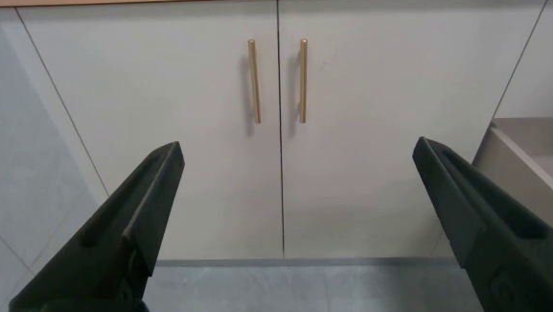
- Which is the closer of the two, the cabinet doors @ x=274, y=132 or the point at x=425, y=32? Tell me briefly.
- The point at x=425, y=32 is the nearer one.
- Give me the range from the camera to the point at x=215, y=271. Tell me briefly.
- 91.8 cm from the camera.
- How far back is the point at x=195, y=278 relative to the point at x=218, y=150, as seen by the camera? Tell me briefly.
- About 27.5 cm.
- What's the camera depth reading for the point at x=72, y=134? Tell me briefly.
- Depth: 60.7 cm.
